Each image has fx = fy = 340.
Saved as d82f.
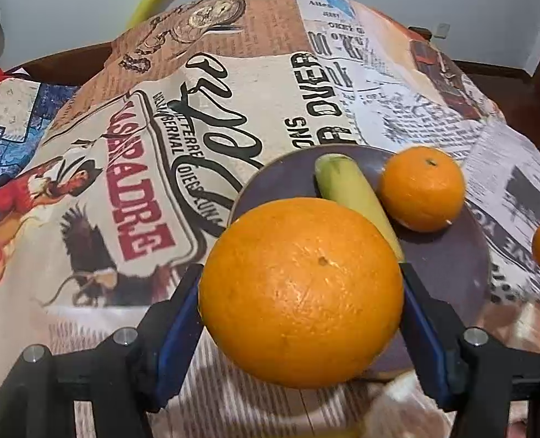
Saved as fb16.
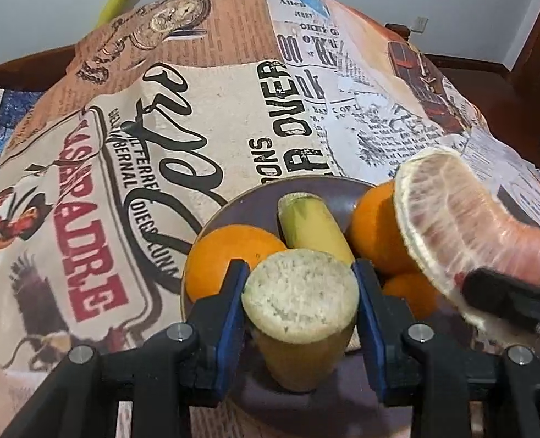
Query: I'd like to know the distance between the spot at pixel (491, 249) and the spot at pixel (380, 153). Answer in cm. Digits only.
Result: 21.4
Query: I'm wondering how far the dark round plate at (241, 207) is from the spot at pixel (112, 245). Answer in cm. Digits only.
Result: 10.0
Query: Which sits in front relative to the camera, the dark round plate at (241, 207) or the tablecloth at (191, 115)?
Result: dark round plate
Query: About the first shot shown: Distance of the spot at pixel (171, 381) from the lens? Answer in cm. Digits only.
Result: 7.8
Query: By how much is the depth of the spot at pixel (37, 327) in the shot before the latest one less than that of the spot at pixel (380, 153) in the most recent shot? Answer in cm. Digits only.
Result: 14.3
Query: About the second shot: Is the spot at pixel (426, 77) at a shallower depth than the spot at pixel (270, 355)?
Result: No
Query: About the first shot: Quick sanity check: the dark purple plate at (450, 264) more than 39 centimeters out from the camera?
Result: No
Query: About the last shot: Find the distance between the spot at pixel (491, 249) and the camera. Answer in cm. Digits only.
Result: 12.3
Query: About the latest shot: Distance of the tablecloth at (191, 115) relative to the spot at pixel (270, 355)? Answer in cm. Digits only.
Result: 28.8
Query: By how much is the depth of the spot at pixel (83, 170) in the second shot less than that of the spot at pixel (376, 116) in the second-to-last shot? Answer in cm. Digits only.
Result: 9.8
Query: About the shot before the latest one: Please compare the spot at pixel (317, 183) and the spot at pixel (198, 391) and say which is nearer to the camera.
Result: spot at pixel (198, 391)
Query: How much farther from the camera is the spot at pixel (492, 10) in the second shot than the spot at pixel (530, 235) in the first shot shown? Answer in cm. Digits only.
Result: 112.1
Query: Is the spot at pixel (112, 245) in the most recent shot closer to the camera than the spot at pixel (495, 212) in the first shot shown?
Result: Yes
